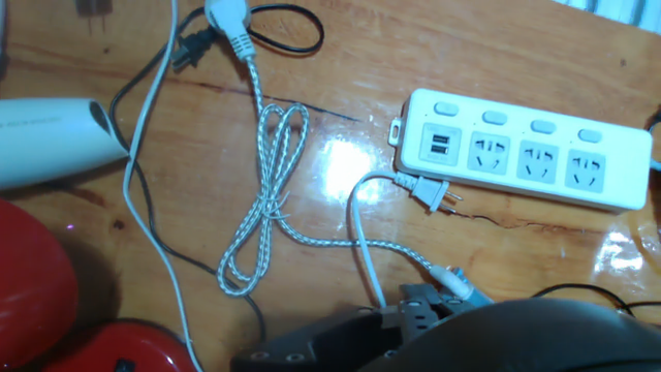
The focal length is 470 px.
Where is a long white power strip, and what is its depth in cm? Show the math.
Location: (480, 143)
Edges: (513, 191), (528, 108)
Apparent size = √((528 - 513)² + (191 - 108)²) = 84 px
Actual size ≈ 7.3 cm
Depth = focal length × actual size / apparent size = 470 × 7.3 / 84 = 40.8 cm
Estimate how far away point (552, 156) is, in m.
0.400
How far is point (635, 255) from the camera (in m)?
0.429
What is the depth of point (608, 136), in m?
0.405
